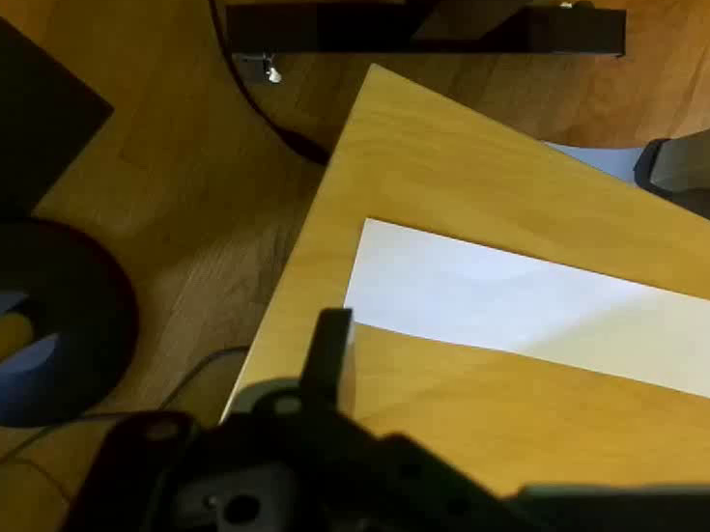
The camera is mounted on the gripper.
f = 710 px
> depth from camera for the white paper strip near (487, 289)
around 51.1 cm
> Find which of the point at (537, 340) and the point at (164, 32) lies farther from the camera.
the point at (164, 32)
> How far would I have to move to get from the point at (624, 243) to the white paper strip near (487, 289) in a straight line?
around 10.8 cm
